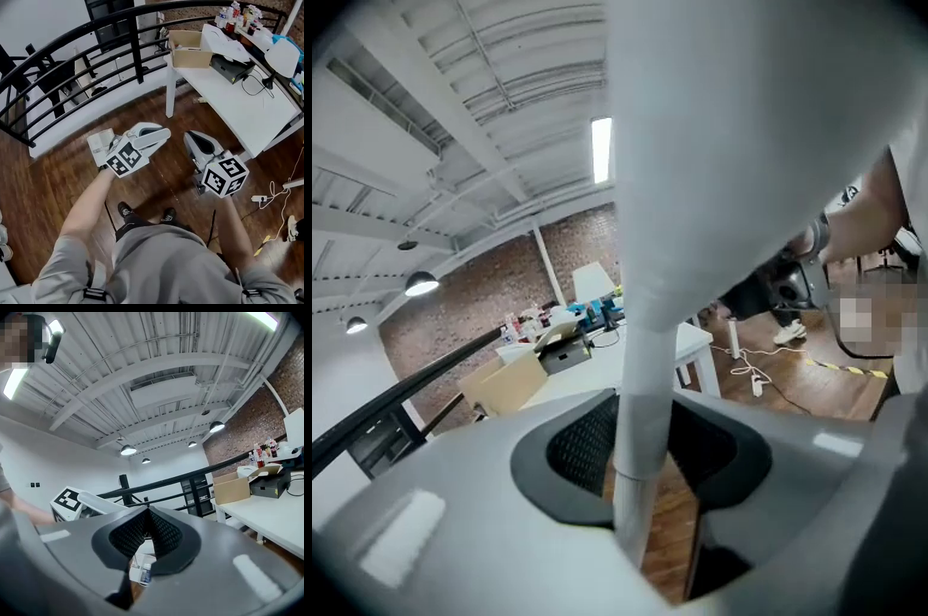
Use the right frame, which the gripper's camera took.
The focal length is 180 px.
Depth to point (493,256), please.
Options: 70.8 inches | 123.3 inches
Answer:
123.3 inches
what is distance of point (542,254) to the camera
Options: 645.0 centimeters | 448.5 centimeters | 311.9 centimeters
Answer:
311.9 centimeters
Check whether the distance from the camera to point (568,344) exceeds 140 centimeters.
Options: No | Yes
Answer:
No
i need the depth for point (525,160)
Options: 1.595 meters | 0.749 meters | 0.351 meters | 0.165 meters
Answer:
1.595 meters
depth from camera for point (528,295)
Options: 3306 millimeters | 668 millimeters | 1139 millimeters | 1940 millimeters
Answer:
3306 millimeters
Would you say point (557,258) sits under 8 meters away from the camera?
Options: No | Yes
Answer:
Yes
